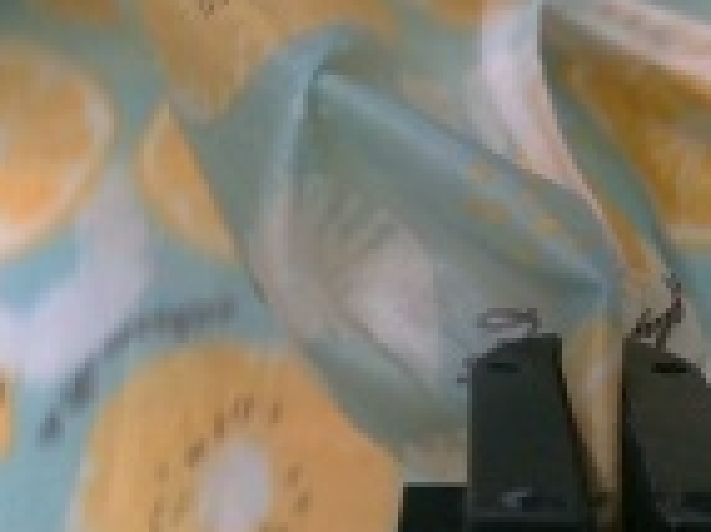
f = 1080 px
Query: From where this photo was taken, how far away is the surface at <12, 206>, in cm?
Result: Around 18cm
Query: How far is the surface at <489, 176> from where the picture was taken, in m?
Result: Around 0.13m
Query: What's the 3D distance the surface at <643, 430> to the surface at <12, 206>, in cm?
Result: Around 13cm
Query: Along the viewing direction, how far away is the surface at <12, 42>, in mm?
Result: Around 193mm
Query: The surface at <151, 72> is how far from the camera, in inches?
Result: Around 7in
